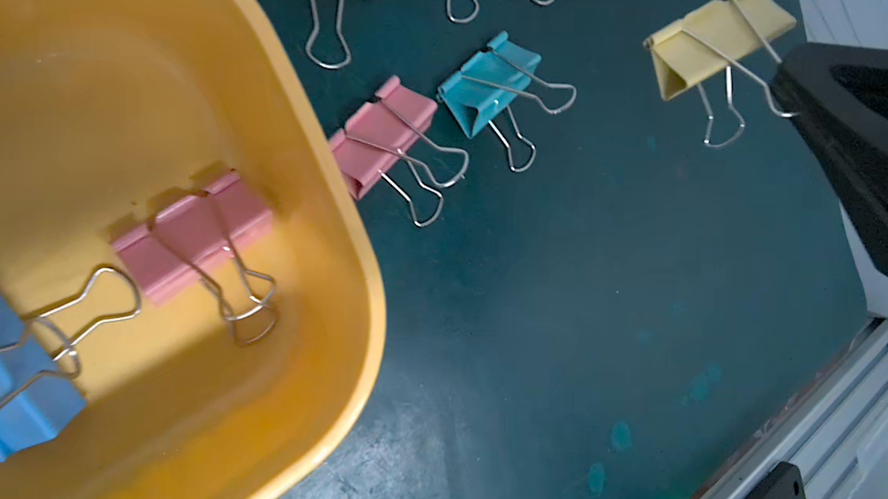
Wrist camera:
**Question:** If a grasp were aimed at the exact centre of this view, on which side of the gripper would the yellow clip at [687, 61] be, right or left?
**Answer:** right

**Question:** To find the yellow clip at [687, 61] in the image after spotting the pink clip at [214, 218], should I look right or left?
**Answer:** right

